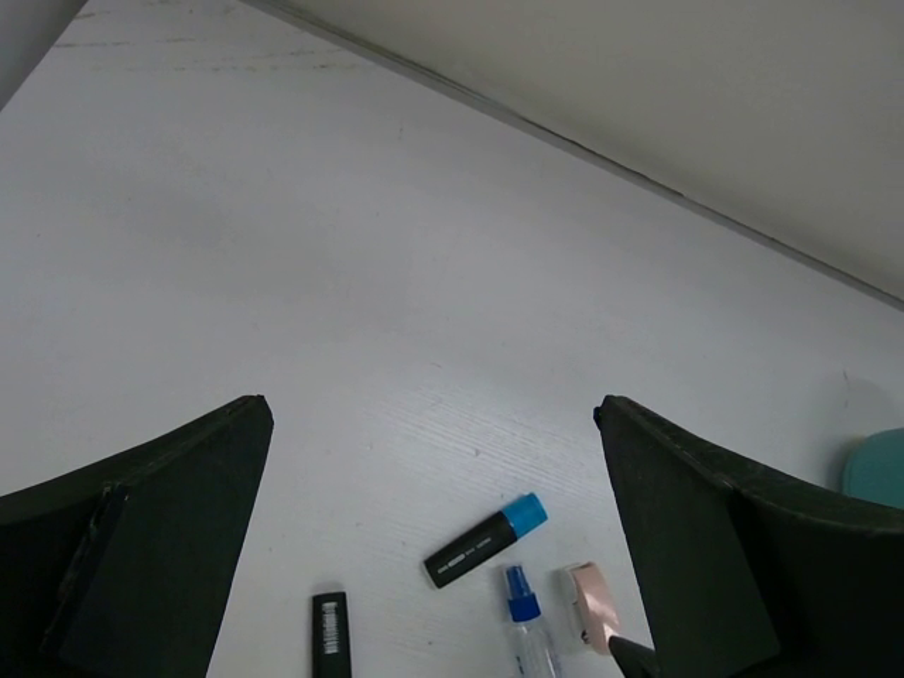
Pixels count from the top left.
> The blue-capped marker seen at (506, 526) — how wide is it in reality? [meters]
0.026 m.
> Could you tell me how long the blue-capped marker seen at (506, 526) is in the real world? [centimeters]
10.6 cm.
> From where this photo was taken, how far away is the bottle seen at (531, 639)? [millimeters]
418 mm.
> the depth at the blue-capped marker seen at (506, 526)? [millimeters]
435 mm.
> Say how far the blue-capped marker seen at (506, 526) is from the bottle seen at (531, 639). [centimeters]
8.5 cm.
